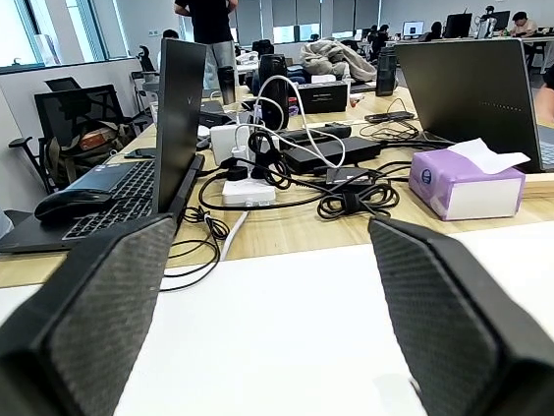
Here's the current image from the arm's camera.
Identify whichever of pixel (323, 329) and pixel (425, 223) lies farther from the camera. pixel (425, 223)
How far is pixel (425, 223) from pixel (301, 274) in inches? 6.7
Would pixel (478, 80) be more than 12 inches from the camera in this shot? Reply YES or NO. YES
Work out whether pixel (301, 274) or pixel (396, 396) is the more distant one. pixel (301, 274)
